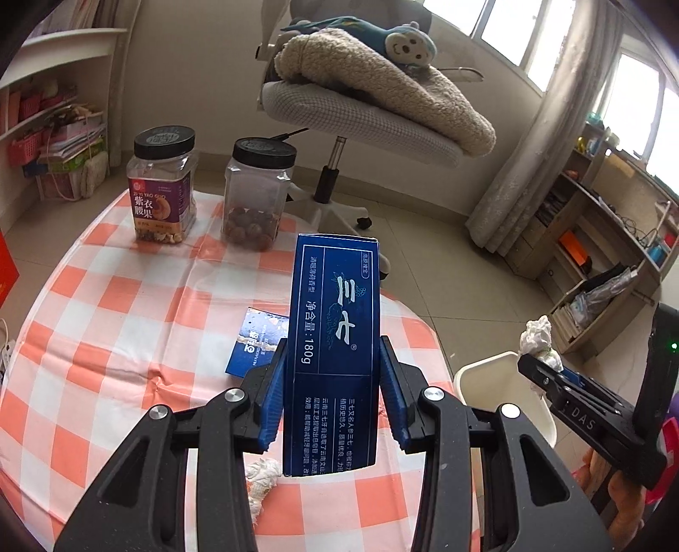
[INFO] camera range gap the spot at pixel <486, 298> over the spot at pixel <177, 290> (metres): 0.732
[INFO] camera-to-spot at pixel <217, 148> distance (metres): 1.025
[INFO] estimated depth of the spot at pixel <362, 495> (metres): 0.196
